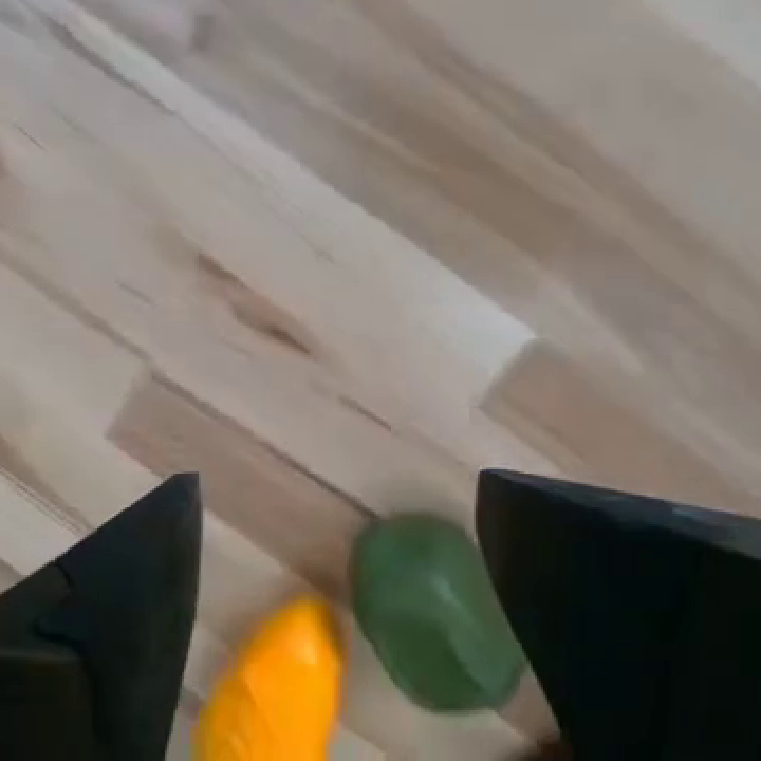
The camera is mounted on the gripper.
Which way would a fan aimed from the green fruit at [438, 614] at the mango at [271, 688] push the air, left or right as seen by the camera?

left

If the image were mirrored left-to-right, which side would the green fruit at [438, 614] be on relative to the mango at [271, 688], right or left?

left

